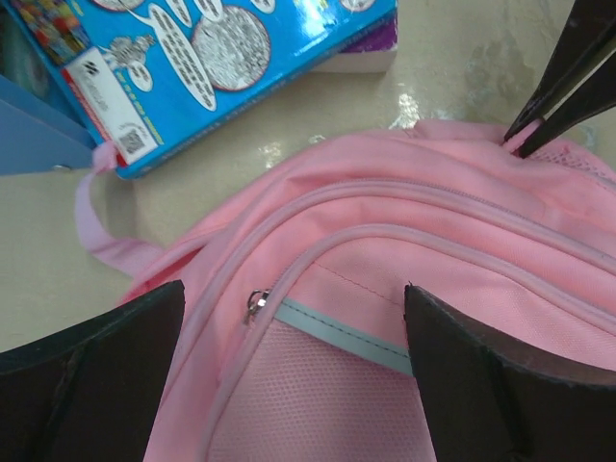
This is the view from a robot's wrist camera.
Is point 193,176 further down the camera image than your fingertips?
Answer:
No
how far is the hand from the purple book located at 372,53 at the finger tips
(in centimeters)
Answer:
16.9 centimeters
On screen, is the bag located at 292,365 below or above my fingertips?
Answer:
Below
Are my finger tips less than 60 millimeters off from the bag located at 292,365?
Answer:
Yes
